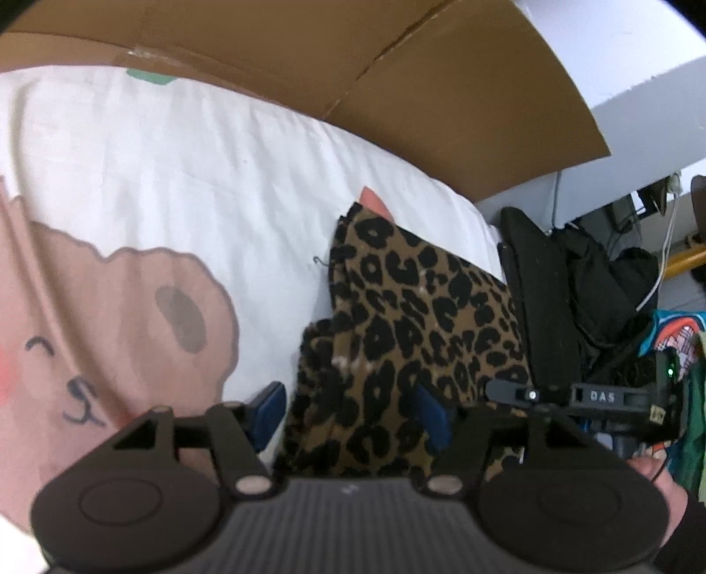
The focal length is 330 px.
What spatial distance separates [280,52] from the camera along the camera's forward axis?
0.183 meters

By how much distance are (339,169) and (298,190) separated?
48 mm

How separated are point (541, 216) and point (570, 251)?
9.8 centimetres

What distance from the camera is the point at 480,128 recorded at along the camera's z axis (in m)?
0.264

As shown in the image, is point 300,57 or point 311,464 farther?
point 300,57

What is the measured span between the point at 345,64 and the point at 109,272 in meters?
0.213

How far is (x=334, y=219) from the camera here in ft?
0.689

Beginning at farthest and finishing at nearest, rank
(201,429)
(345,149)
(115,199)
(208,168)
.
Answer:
(345,149)
(208,168)
(115,199)
(201,429)

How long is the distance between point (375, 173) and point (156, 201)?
6.90 inches

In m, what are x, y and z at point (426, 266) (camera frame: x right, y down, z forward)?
(0.056, -0.020, 0.230)

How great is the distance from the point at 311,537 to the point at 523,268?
1.331 ft

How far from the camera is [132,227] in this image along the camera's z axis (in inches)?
4.85

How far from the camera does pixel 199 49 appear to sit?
0.538 ft

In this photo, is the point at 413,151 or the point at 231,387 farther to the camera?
the point at 413,151

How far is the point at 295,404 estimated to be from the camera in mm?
146

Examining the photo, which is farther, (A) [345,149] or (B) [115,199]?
(A) [345,149]

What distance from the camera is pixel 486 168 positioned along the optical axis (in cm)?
31.6

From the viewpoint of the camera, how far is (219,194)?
0.160 metres

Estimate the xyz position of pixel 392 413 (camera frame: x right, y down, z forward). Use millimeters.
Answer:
(23, 64, 163)

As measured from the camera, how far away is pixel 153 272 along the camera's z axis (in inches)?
4.91

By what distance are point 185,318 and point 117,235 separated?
5.2 centimetres

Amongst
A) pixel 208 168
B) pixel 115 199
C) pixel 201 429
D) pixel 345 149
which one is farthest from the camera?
pixel 345 149

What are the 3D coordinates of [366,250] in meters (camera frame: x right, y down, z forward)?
(0.010, -0.028, 0.203)
